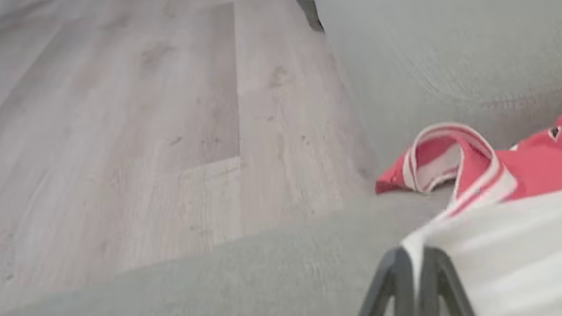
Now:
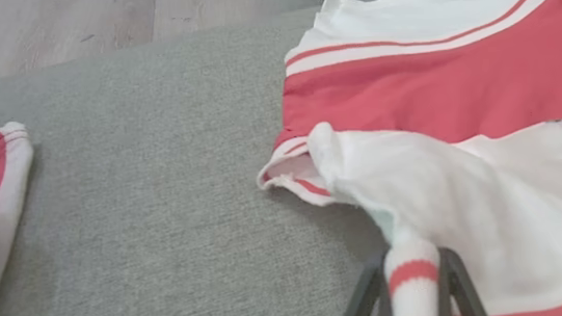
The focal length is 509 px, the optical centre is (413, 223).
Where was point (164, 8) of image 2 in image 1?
[246, 107]
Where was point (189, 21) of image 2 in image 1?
[272, 120]
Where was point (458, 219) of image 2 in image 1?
out of view
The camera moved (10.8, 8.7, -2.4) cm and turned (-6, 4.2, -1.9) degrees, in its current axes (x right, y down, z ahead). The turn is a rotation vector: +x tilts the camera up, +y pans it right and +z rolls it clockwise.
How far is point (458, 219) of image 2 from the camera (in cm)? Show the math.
In image 1: out of view, so can't triangulate
Depth ≈ 12.9 cm
